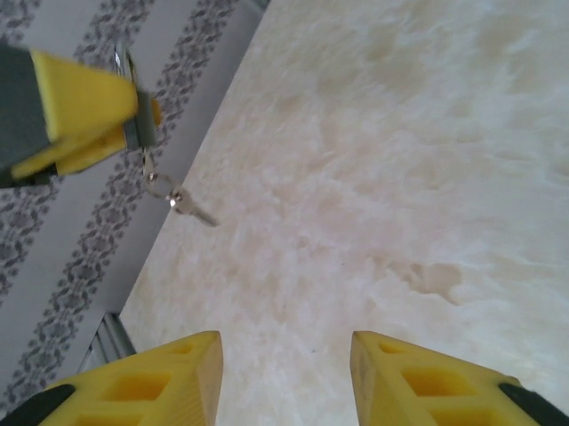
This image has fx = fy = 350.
The extra depth of pixel (348, 169) over pixel (341, 341) is 68 millimeters.
The extra depth of pixel (309, 163) over pixel (484, 14) is 100 millimeters.
The extra depth of pixel (242, 108) over pixel (351, 194) is 248 millimeters.
The distance between the camera and pixel (285, 274) comes out to 374 millimeters.
